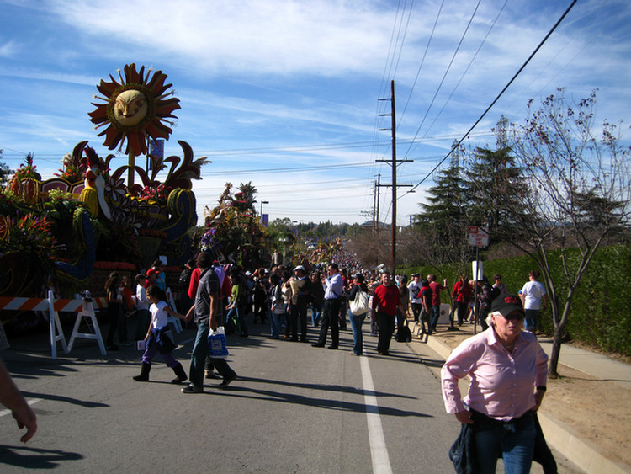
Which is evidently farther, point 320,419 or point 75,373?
point 75,373

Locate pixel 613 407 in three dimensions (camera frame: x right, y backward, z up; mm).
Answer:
(4031, -7086, -2297)

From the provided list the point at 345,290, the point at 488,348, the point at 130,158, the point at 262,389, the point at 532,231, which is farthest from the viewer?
the point at 130,158

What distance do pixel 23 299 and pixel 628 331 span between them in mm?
12068

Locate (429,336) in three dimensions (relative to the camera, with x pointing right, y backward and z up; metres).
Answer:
(3.40, -15.63, -2.96)

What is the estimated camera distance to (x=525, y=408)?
3.61m

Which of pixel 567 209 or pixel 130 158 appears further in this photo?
pixel 130 158

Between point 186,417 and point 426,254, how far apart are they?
25.3m

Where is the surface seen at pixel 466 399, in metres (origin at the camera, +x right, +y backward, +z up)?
(1.10, -3.82, -1.18)

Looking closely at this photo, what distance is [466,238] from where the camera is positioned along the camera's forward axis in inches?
817

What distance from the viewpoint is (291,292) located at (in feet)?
44.8

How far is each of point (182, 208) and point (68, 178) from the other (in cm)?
539

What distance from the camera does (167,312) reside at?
7750mm

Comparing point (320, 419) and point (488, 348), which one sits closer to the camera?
point (488, 348)

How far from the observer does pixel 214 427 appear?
19.2 feet

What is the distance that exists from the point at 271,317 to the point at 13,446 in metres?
9.71

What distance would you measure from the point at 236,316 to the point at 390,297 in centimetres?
434

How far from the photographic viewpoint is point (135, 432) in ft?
18.2

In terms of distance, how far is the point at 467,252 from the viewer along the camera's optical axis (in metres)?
21.2

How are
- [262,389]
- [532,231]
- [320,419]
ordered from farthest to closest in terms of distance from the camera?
[532,231]
[262,389]
[320,419]

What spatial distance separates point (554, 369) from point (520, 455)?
5.96m

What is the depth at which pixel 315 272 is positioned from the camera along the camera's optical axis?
58.3 ft

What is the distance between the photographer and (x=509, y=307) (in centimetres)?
367
